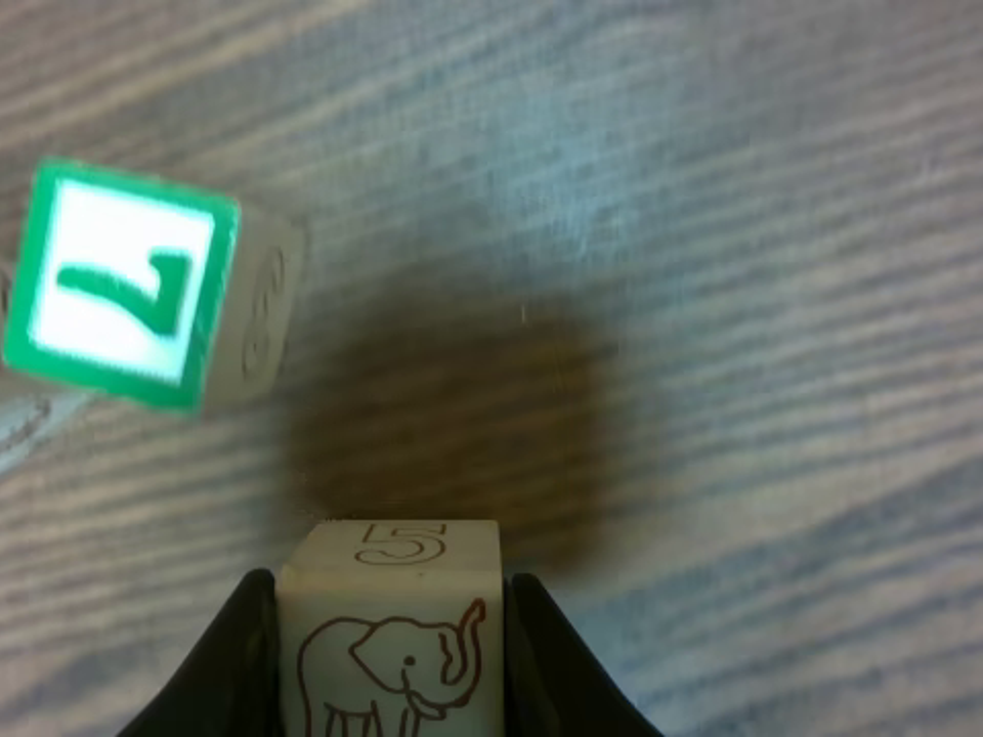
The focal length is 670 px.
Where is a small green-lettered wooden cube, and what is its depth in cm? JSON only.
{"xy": [132, 258], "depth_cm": 8.7}
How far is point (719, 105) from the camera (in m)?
0.106
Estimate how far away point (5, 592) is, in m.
0.127
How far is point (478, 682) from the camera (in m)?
0.078
